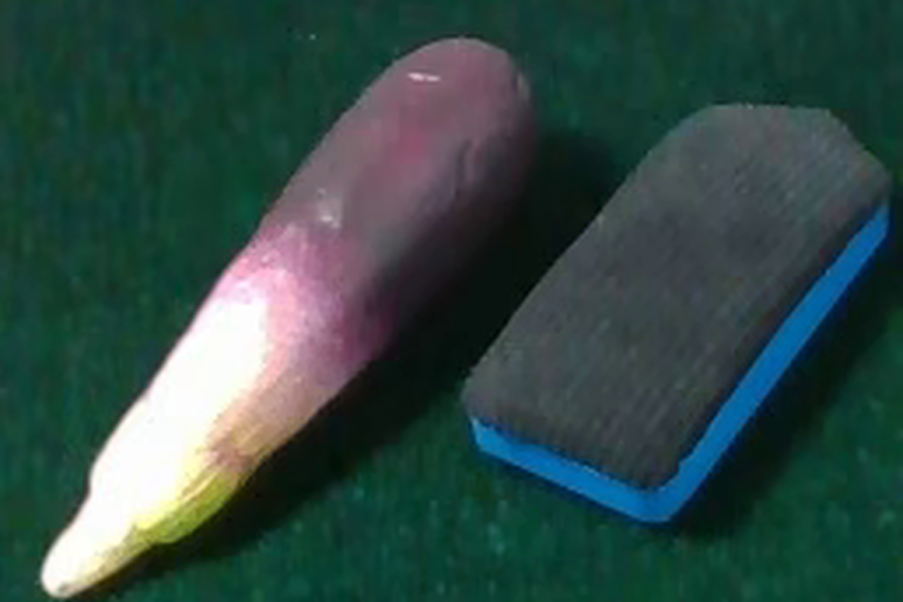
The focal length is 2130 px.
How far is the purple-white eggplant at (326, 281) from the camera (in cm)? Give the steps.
True span ≈ 16.8 cm
Edge pixels: (64, 596), (510, 61)
Span in the image = √((510 - 64)² + (596 - 61)²) = 697 px
Distance from the camera = focal length × true span / span in the image = 2130 × 16.8 / 697 = 51.3 cm
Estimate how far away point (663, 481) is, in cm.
46.8
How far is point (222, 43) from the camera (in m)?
0.609
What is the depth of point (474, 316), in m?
0.531
